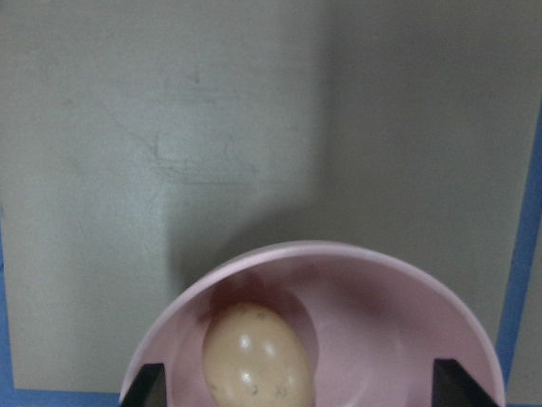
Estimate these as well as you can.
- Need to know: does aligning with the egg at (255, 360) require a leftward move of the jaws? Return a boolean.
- True
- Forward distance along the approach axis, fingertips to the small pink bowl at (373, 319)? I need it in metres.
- 0.032 metres
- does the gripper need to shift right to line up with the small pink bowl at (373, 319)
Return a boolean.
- True
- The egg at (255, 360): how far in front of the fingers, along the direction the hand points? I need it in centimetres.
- 0.8 centimetres
